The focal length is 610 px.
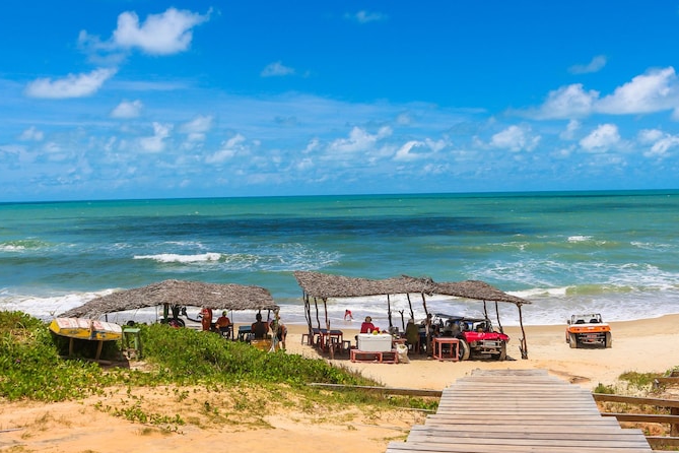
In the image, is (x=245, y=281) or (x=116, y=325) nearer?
(x=116, y=325)

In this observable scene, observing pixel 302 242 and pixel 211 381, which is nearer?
pixel 211 381

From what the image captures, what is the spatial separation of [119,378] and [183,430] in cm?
266

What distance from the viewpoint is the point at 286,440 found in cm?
822

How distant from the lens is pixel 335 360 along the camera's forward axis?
705 inches

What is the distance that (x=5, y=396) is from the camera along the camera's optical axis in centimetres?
913

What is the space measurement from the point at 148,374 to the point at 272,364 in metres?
2.59

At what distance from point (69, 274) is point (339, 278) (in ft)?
74.8

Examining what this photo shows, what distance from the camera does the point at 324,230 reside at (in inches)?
2738

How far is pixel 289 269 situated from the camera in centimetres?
3757

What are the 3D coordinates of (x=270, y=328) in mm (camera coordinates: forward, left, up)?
(19016, 2139, -3159)

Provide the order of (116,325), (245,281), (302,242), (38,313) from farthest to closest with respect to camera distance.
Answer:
(302,242) → (245,281) → (38,313) → (116,325)

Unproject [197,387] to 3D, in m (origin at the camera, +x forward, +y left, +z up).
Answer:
(10.32, 2.38, -2.70)

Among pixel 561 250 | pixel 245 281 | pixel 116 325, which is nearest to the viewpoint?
pixel 116 325

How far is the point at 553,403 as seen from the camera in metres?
7.66

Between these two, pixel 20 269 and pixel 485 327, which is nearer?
pixel 485 327

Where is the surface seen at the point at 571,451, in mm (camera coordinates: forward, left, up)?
(5371, -2015, -1949)

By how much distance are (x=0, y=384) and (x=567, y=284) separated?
27139mm

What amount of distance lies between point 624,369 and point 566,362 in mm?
1611

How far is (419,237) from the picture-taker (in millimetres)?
57287

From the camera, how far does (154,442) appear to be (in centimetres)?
782

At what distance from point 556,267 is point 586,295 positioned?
7.70 m

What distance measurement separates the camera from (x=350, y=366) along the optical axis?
17.0 meters
